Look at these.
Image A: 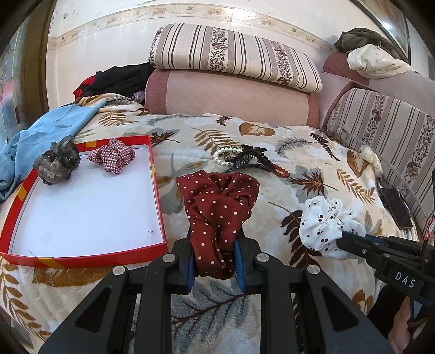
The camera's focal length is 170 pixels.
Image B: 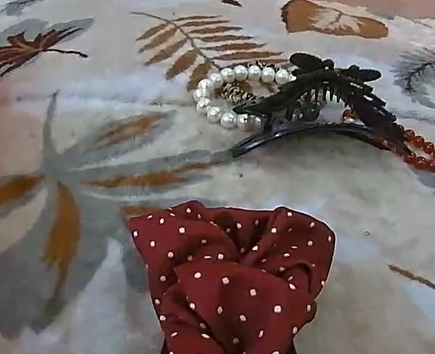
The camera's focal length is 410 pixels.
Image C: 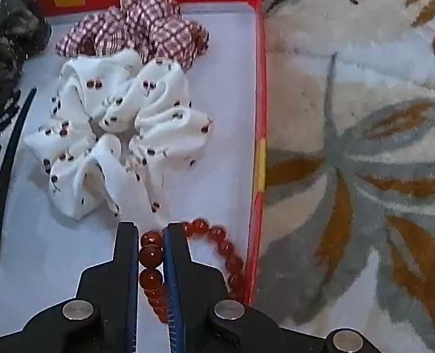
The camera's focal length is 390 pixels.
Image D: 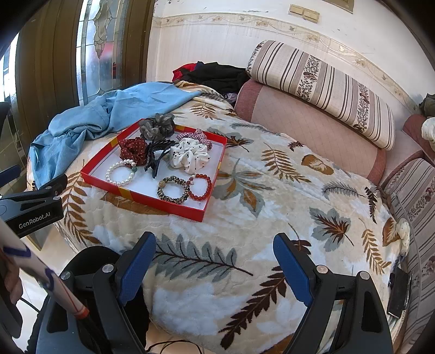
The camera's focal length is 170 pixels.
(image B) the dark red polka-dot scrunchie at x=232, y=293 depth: 0.100 m
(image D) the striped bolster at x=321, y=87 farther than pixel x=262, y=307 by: 0.287 m
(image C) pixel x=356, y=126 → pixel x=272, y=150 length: 0.048 m
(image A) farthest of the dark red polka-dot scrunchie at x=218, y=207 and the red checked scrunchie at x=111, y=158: The red checked scrunchie
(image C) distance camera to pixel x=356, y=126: 0.197 m
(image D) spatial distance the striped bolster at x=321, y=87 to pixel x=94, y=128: 0.799 m
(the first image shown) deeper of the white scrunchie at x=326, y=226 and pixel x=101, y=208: Pixel x=101, y=208
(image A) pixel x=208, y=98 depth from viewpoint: 0.587 m
